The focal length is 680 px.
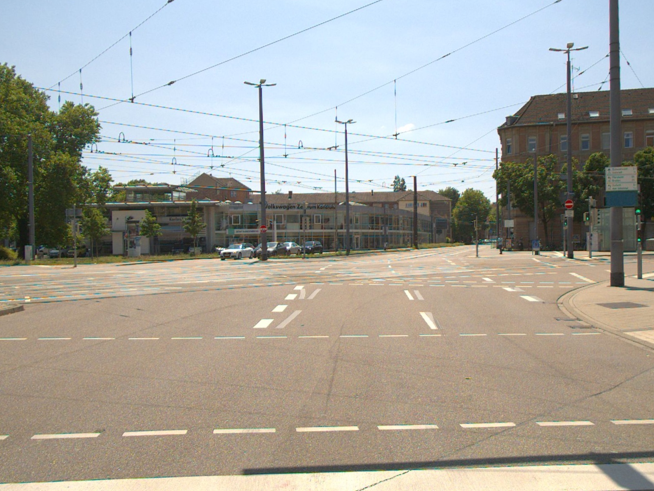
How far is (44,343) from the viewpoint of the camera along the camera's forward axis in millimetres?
10707

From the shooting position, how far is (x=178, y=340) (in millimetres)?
11178

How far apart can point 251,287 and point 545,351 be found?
1373 centimetres

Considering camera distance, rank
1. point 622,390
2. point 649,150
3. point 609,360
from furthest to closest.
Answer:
point 649,150
point 609,360
point 622,390

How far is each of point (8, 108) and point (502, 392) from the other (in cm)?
7298

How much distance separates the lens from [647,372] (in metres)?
8.28

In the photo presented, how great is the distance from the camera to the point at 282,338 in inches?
455

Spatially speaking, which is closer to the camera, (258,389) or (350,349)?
(258,389)

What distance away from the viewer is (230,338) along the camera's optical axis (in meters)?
11.4

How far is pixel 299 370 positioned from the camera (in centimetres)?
838

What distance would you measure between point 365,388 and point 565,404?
2.08 m

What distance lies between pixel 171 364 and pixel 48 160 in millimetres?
66177

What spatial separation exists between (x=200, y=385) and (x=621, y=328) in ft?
27.8

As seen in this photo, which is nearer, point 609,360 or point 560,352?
point 609,360

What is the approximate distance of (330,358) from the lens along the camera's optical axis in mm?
9252

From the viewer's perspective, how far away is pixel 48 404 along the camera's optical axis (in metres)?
6.66

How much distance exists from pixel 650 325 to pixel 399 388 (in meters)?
7.56

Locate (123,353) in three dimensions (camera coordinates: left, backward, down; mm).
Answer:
(2877, -9840, 1458)

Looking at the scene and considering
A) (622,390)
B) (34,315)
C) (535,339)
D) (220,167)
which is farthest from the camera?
(220,167)

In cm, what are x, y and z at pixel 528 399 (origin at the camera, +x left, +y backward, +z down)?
(-205, -689, 149)

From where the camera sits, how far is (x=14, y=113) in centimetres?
7001

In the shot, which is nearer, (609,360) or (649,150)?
(609,360)

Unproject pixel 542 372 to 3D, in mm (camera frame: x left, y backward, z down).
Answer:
(-2607, -8195, 1462)
